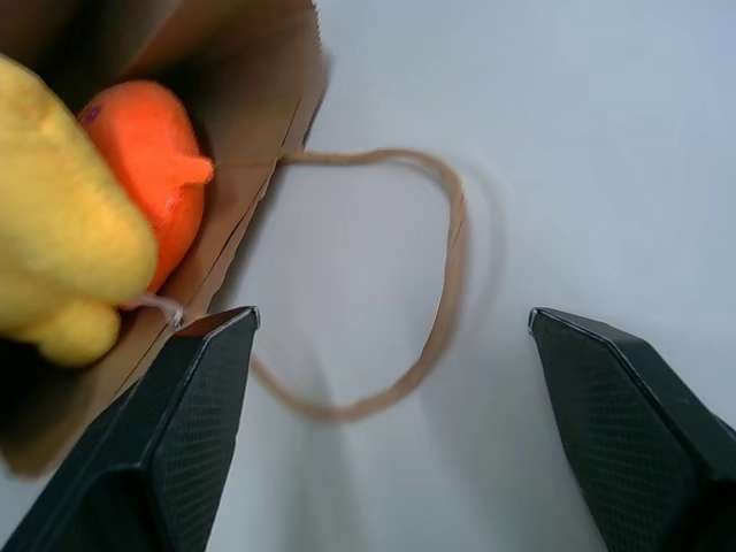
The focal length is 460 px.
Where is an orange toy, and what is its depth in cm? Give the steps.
Location: (155, 173)
Endpoints: (124, 84), (188, 251)
Apparent span = √((188 - 124)² + (251 - 84)²) = 179 px
True span ≈ 6.7 cm
Depth = focal length × true span / apparent span = 460 × 6.7 / 179 = 17.2 cm
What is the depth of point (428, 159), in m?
0.149
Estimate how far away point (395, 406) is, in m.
0.118
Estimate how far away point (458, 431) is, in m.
0.107
